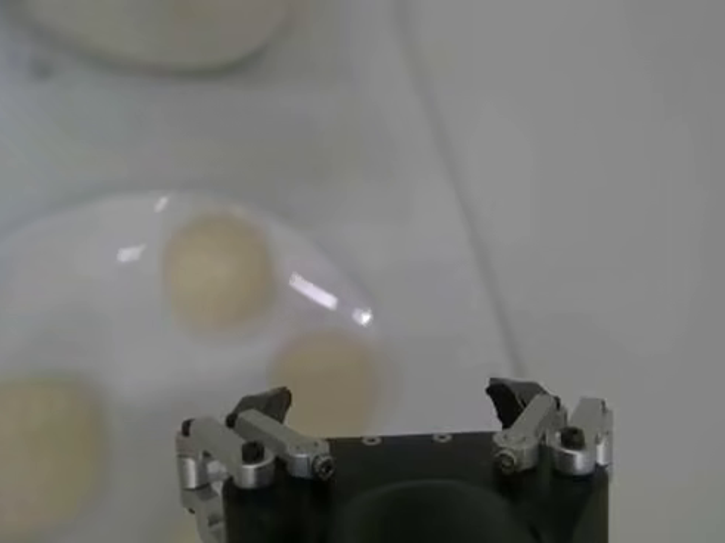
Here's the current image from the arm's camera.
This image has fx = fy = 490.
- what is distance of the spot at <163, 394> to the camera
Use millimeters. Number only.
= 332
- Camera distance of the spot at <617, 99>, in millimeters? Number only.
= 401
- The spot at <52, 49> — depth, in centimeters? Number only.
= 38.2
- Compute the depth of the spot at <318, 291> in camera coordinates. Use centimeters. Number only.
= 41.0
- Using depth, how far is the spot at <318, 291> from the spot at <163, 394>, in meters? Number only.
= 0.144
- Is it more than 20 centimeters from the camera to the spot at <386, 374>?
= yes
